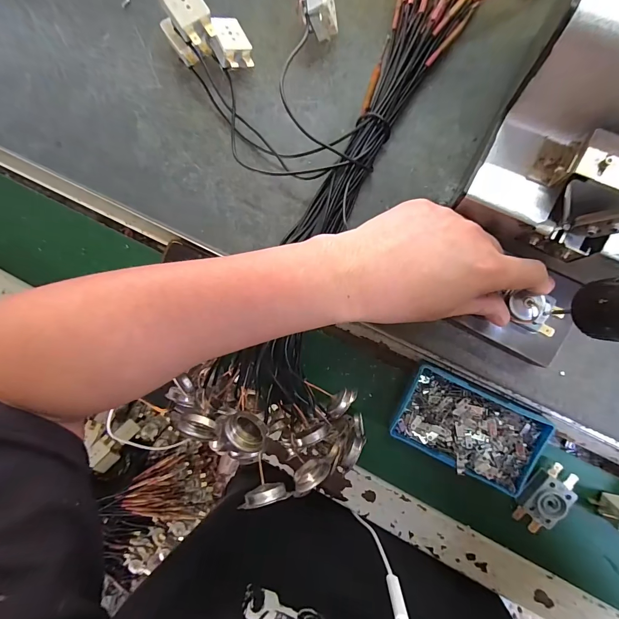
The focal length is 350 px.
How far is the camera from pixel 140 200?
1.168ft

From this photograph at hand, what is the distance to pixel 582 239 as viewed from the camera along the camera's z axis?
214 mm

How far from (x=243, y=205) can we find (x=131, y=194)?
0.124 metres

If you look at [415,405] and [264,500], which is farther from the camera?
[415,405]

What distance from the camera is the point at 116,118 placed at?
356 millimetres

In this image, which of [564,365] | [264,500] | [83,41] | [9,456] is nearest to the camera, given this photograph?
[9,456]

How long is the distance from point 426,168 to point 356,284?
17.0 cm

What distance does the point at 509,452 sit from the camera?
29.6 centimetres

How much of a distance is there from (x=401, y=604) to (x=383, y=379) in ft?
0.542

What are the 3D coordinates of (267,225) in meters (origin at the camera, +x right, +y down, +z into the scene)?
(-0.039, -0.078, 0.323)

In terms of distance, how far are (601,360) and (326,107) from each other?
0.313m

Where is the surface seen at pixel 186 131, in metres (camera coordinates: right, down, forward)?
(-0.121, -0.174, 0.341)

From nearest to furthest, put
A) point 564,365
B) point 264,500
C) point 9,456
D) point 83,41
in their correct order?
point 9,456, point 264,500, point 564,365, point 83,41

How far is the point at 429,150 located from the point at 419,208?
4.44 inches

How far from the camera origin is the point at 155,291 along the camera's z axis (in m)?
0.189

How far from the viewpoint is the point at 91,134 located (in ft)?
1.170

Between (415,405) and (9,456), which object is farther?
(415,405)

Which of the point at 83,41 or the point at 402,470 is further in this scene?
the point at 83,41

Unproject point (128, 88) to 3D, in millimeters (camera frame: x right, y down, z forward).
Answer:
(-183, -224, 354)

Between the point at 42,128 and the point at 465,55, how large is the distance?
42.6 cm

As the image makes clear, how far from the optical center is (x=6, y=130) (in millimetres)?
384

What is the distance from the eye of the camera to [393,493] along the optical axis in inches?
12.81

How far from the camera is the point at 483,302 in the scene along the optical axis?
24.0 cm
